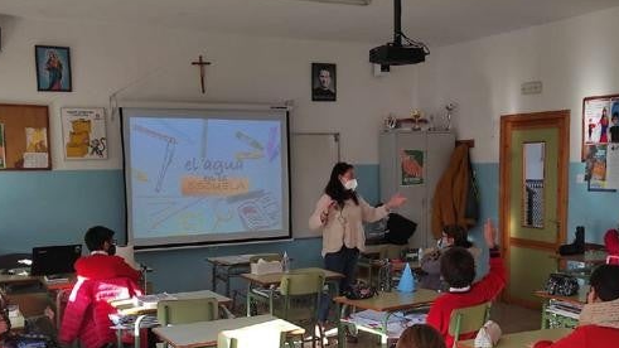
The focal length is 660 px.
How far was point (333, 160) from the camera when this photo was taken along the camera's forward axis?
25.5ft

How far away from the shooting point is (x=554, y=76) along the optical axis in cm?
648

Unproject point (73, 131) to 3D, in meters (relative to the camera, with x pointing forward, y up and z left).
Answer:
(6.44, 0.41, 2.26)

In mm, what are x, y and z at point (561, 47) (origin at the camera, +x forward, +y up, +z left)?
(6392, 1246, -2479)

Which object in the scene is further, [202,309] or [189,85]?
[189,85]

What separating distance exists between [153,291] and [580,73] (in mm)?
4611

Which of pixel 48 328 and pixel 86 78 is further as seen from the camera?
pixel 86 78

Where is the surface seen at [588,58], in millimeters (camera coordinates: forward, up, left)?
(6107, 1085, -2621)

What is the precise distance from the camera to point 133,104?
21.8ft

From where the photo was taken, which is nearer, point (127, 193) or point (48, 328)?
point (48, 328)

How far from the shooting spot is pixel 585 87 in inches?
242

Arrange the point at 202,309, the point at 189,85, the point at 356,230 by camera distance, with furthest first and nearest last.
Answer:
the point at 189,85, the point at 356,230, the point at 202,309

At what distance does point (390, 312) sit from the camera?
13.2 feet

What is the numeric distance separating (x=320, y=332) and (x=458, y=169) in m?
3.07

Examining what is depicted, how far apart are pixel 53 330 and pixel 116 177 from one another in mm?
2610

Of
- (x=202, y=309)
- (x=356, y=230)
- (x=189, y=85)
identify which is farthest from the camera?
(x=189, y=85)

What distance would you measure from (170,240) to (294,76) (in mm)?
2279

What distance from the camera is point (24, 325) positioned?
11.9 feet

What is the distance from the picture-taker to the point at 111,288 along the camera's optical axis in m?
4.74

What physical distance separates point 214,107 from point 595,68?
3.79 metres

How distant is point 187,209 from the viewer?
22.7 ft

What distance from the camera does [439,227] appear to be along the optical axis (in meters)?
7.56

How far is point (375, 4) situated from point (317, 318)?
108 inches
